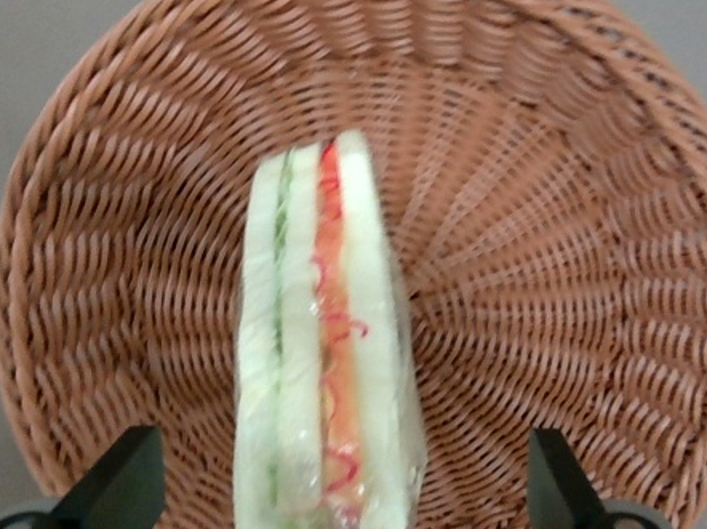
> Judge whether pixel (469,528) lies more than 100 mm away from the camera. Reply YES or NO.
YES.
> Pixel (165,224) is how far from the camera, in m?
0.277 m.
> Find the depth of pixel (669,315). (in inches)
9.6 in.
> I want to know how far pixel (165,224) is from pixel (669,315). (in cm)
21.7 cm.
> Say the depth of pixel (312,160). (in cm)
24.2 cm.
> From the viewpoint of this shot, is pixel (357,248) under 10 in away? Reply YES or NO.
YES.
